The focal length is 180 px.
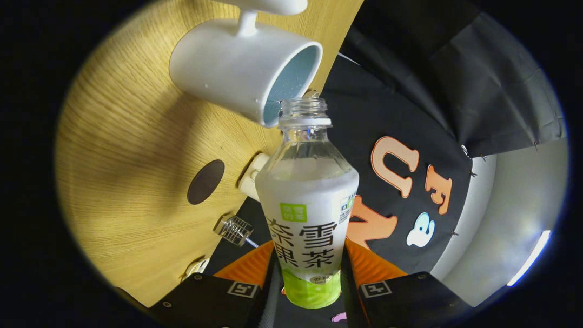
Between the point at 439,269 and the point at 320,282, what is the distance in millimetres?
1461

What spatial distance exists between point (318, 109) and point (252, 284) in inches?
4.33

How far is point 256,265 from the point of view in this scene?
9.6 centimetres

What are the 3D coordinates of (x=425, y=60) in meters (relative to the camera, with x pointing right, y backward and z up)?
(0.655, -0.545, 0.621)

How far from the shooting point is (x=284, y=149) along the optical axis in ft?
0.307

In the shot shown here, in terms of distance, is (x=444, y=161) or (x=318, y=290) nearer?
(x=318, y=290)

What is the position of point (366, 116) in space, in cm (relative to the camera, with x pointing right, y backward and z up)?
(36.3, -79.2, 26.9)

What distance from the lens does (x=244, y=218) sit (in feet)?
2.097

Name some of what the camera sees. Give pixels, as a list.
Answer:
- white cup (242, 70)
- clear plastic bottle (307, 202)
- wooden table (123, 143)
- white cylinder (251, 175)
- dark round coaster (205, 181)

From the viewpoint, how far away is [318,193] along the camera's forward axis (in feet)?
0.246

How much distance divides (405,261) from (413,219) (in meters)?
0.284

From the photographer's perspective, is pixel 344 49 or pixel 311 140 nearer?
pixel 311 140

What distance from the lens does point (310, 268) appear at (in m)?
0.097

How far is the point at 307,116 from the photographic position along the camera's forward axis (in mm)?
87

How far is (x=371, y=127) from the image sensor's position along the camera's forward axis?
30.81 inches

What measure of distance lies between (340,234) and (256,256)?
0.063 metres

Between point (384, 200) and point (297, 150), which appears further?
point (384, 200)

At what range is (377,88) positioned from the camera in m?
0.833
